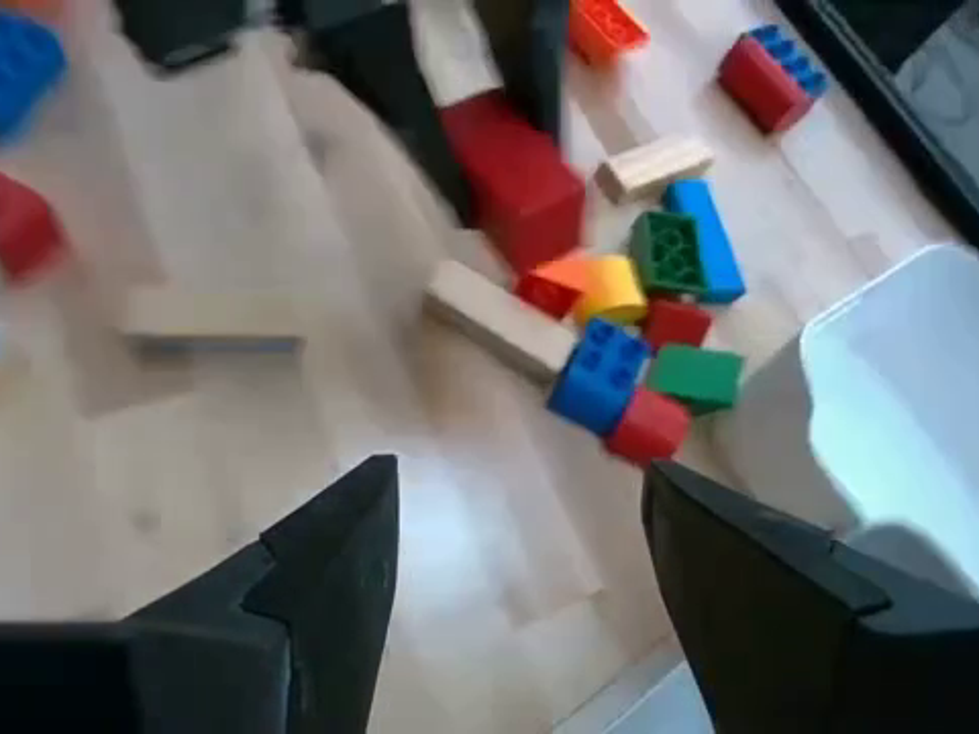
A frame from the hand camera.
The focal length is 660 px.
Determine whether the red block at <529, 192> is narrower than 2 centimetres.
No.
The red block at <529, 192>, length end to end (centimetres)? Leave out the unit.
6.1
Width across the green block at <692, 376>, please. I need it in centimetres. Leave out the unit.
4.1
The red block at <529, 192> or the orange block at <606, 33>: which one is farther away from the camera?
orange block
